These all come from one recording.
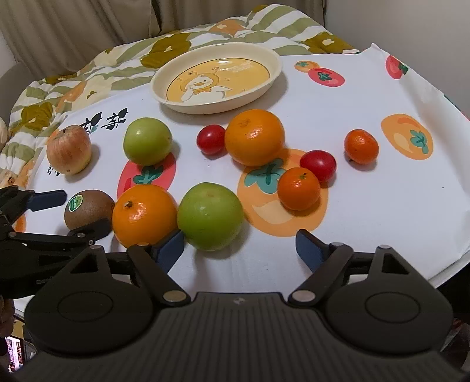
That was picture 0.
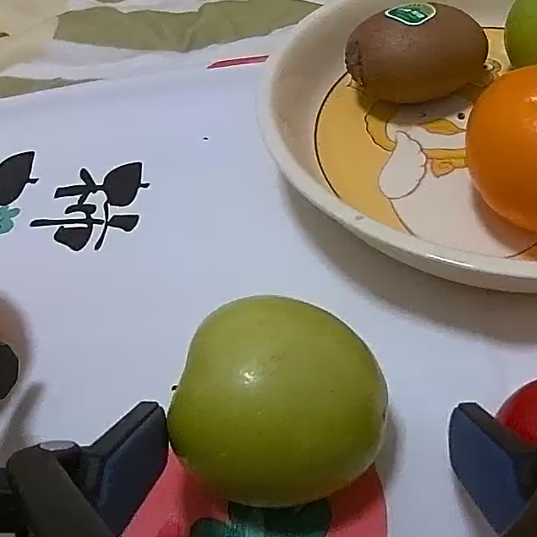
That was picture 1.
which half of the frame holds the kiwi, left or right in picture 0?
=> left
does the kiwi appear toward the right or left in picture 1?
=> right
